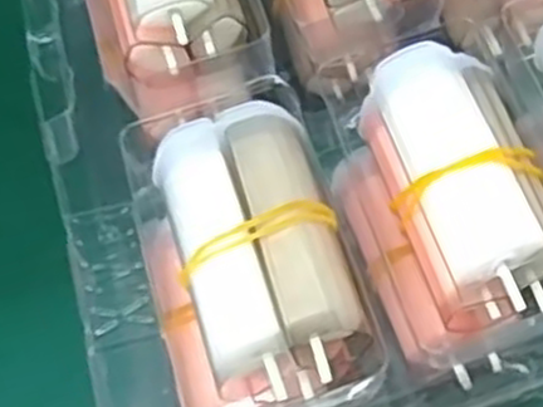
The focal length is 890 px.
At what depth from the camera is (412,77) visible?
21.9 cm

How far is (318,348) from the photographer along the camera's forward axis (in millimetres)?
199

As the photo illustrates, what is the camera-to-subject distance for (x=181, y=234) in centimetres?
21.6

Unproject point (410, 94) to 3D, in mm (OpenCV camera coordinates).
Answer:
(35, -27, 218)

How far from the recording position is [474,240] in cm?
20.0

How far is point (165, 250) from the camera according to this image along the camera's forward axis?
0.22 metres

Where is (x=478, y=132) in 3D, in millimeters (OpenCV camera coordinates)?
(51, -17, 212)

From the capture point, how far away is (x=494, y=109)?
223mm

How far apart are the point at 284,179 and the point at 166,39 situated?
2.45 inches

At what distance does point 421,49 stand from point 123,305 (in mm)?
94

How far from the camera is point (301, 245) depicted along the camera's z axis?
0.20 m

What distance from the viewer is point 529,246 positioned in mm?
196

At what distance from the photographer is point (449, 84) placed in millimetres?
216

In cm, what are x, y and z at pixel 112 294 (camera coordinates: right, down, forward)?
(-3.5, 2.0, 21.2)
